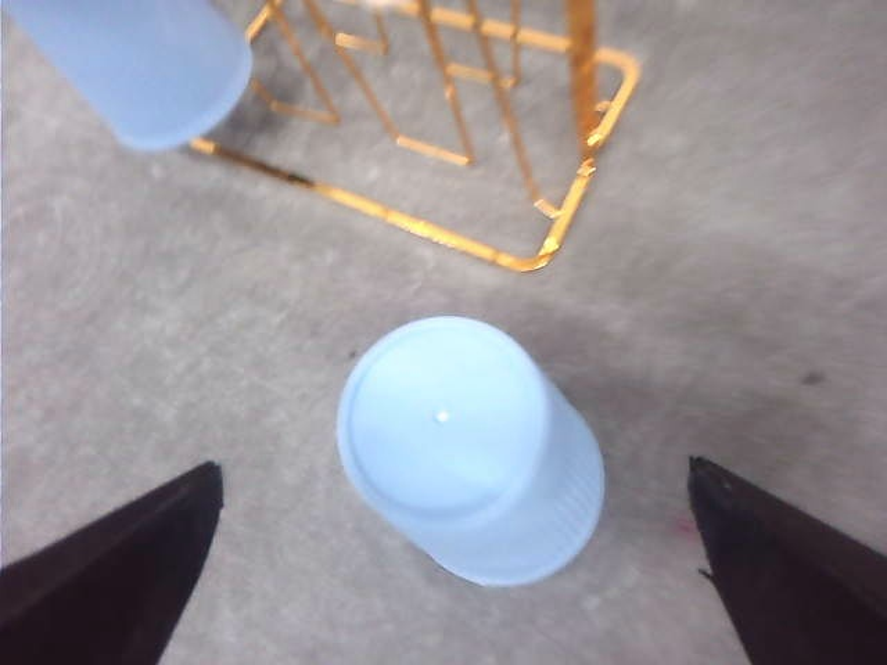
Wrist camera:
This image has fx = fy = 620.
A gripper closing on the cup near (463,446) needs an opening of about 5 centimetres.
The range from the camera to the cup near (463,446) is 16 centimetres.
